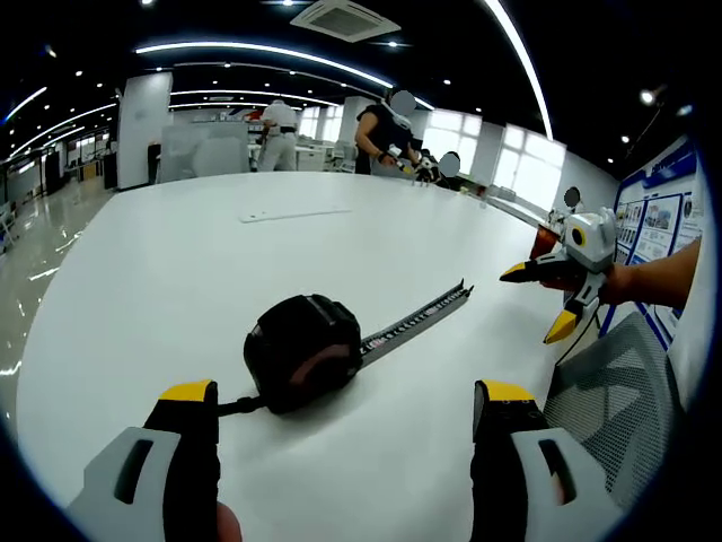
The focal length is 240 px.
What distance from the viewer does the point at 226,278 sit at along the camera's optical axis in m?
0.293

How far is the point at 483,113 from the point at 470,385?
6.522 metres

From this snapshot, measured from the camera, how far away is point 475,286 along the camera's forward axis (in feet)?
1.329

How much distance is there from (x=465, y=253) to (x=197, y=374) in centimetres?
57.4

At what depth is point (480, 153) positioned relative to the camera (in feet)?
15.376

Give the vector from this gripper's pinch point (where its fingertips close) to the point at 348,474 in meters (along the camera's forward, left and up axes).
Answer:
(0.011, 0.009, -0.084)

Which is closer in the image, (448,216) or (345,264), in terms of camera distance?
(345,264)

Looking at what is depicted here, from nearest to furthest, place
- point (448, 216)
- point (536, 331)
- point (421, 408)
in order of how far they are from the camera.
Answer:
point (421, 408), point (536, 331), point (448, 216)

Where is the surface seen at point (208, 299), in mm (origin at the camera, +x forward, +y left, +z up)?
(250, 180, -29)

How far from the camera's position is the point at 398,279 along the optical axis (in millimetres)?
375

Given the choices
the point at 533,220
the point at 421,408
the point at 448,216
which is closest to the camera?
the point at 421,408

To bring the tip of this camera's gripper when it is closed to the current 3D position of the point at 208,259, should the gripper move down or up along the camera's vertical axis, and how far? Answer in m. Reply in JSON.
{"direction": "up", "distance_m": 0.085}

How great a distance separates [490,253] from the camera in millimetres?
589

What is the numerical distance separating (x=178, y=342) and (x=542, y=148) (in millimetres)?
6263

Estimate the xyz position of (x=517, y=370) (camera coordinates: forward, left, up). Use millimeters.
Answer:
(235, -205, -121)

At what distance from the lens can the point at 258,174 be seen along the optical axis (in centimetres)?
94.3

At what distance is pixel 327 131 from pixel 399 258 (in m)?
6.932

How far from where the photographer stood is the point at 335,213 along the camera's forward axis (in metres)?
0.601

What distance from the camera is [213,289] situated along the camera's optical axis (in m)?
0.268

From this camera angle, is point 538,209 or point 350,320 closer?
point 350,320

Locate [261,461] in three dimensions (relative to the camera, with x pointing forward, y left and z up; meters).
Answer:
(0.122, 0.068, -0.132)

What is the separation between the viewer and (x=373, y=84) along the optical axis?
4.333 metres

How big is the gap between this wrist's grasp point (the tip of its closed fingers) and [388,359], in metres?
0.124

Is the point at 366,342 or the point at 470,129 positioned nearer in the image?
the point at 366,342

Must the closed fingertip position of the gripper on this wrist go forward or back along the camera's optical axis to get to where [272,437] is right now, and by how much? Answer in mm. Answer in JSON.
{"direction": "forward", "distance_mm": 26}

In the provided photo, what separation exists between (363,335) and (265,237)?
273 mm

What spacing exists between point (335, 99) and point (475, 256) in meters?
7.173
